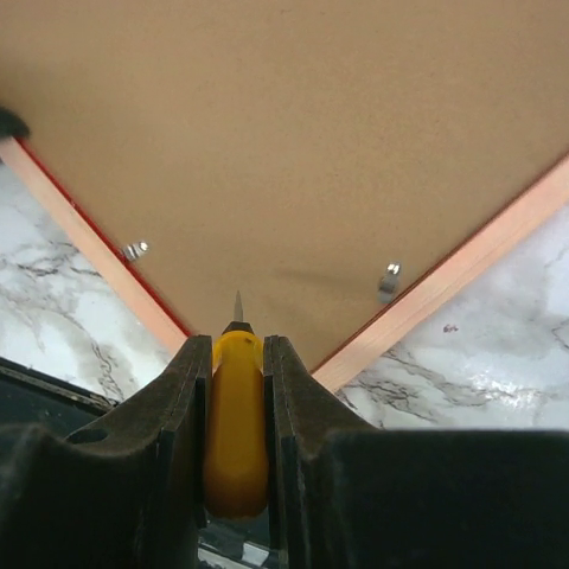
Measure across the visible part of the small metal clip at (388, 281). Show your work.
Physical size ≈ 2.1 cm
Edge pixels: (385, 303), (391, 263)
Size in the image = sqrt((391 - 385)^2 + (303 - 263)^2) = 40 px
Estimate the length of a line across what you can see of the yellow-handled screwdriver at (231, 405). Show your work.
Physical size ≈ 1.3 cm
Edge pixels: (208, 405), (263, 405)
Size in the image = 263 - 208 = 55 px
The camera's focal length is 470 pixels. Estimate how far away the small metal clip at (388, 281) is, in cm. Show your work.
Distance = focal length * physical size / size in the image = 470 * 2.1 / 40 = 24.7 cm
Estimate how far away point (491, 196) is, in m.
0.235
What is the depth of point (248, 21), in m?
0.249
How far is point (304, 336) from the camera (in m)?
0.258
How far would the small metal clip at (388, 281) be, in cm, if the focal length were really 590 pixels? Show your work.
Distance = focal length * physical size / size in the image = 590 * 2.1 / 40 = 31.0 cm
